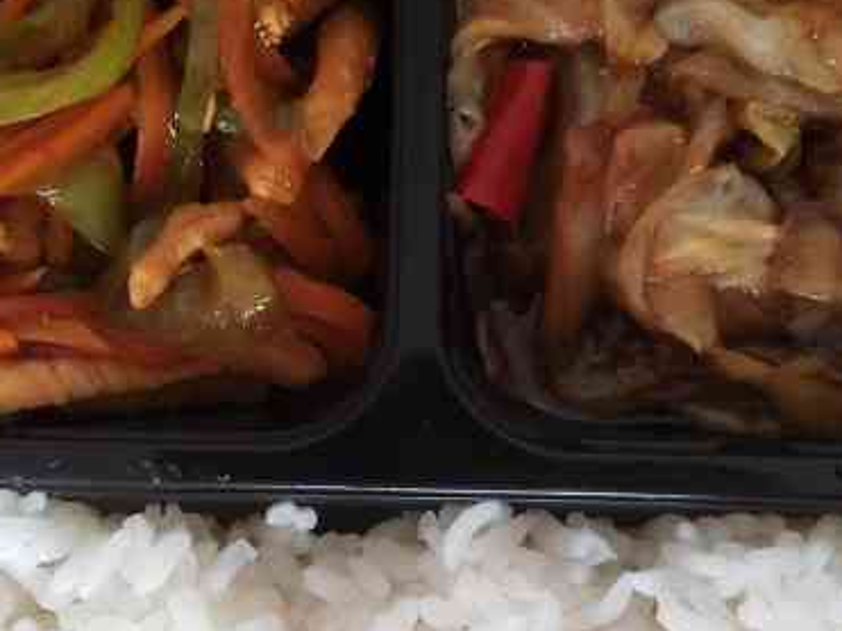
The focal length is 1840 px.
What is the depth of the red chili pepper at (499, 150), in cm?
23.7
